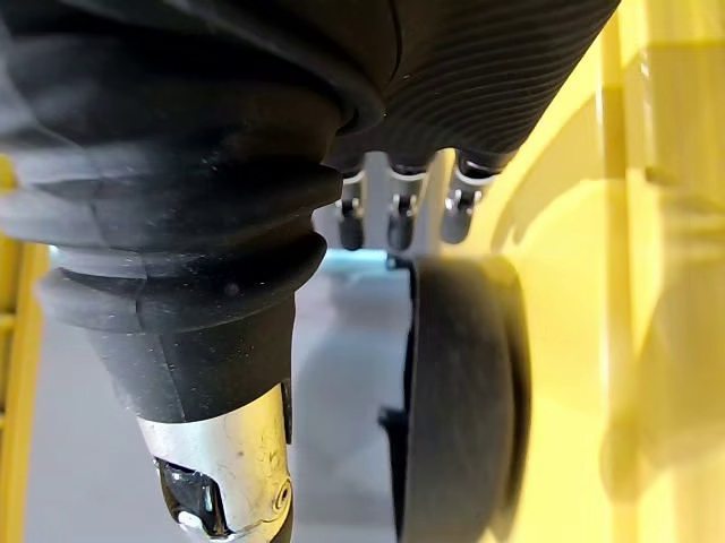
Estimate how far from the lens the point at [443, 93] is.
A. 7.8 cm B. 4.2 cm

A

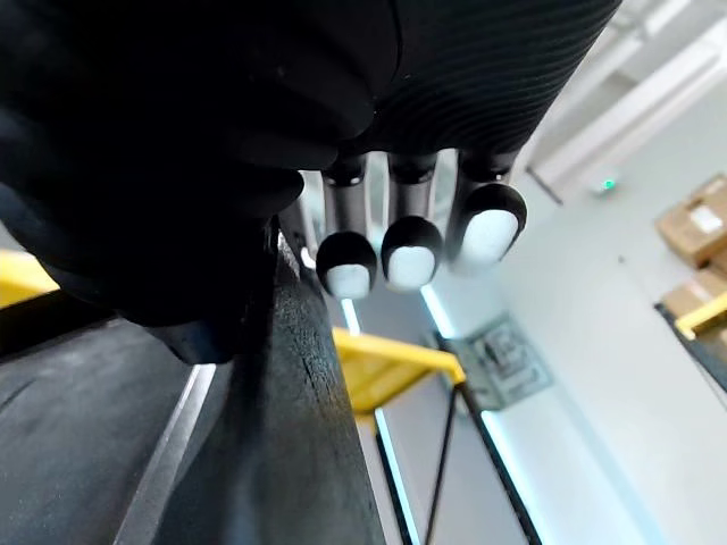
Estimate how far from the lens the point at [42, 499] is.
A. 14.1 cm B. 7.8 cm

A

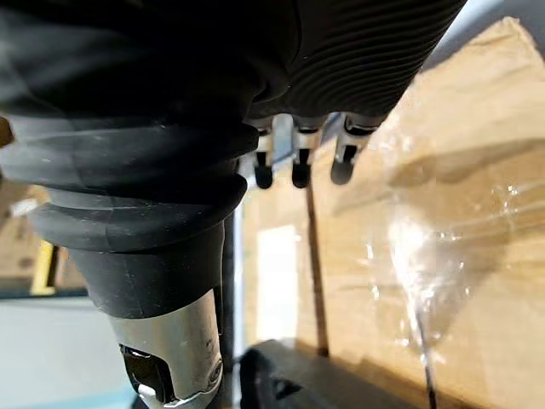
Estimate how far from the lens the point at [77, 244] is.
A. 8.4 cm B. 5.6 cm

B

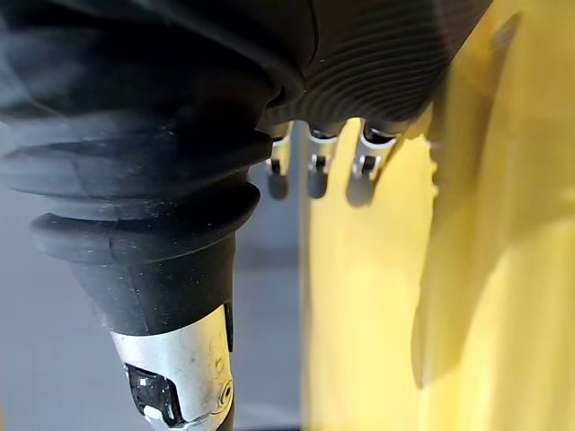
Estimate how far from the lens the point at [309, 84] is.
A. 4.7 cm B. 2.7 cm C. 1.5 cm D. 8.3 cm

D

